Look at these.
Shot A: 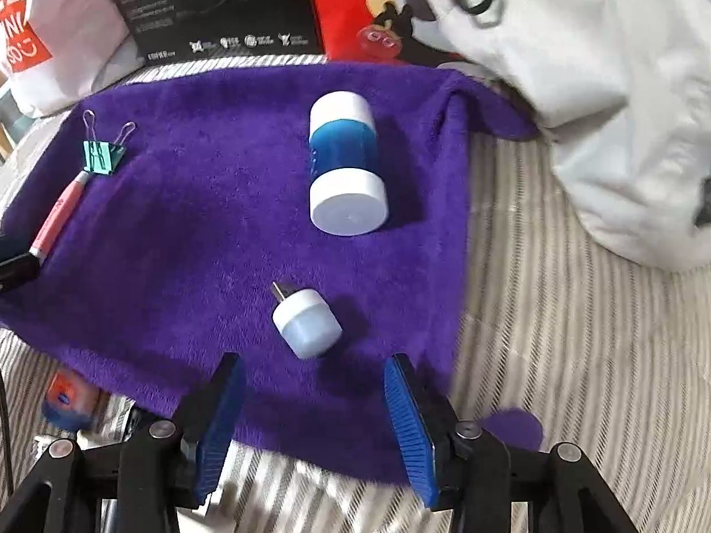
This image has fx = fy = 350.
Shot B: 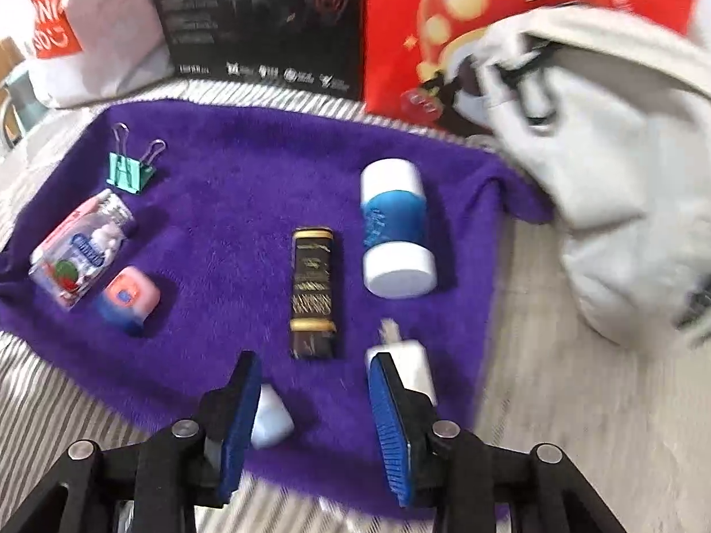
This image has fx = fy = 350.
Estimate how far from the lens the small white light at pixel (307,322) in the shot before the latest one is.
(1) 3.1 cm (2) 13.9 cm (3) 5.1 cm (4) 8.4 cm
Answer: 2
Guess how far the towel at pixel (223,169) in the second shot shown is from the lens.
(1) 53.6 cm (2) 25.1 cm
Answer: 2
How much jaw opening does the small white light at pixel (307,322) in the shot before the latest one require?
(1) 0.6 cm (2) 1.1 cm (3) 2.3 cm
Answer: 3
